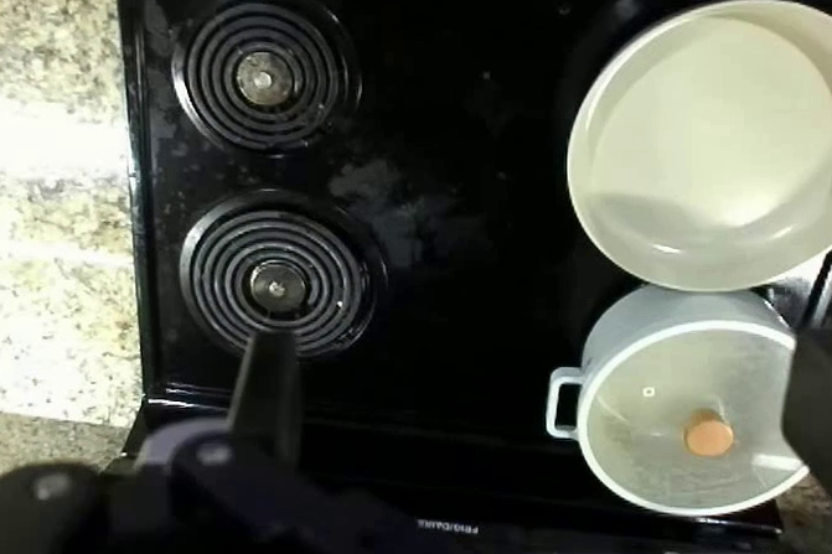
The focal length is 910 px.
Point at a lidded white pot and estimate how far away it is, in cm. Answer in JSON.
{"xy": [672, 378], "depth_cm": 89.7}
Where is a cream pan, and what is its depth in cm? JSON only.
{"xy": [729, 130], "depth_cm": 85.2}
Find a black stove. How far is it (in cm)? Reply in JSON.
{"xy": [450, 81], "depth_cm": 87.2}
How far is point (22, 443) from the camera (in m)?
1.138
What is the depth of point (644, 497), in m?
0.941
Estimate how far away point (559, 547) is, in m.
0.946
